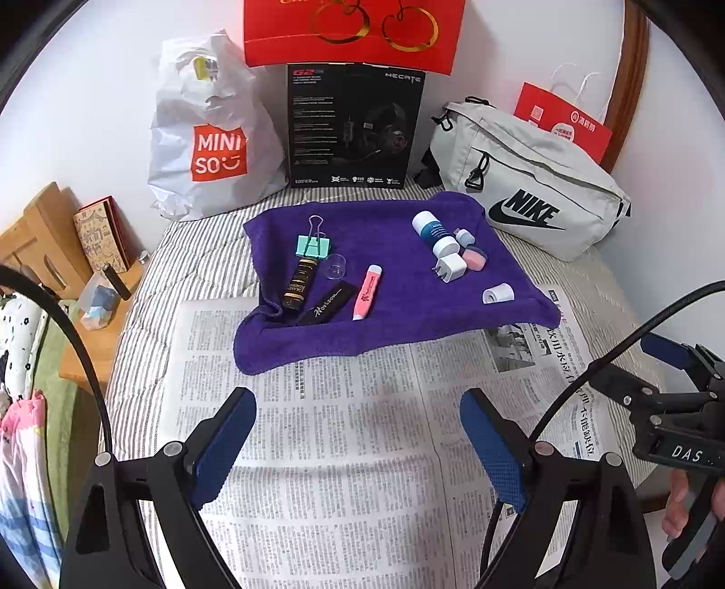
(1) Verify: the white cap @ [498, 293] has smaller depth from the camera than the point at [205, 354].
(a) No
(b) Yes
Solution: (a)
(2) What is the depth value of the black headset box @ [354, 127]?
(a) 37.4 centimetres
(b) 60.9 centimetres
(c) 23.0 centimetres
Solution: (a)
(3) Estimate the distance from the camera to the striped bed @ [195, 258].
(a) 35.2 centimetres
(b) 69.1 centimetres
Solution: (a)
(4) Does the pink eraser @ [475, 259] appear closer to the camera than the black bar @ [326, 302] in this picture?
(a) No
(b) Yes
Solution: (a)
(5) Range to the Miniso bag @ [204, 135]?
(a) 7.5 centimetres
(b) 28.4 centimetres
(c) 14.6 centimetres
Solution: (b)
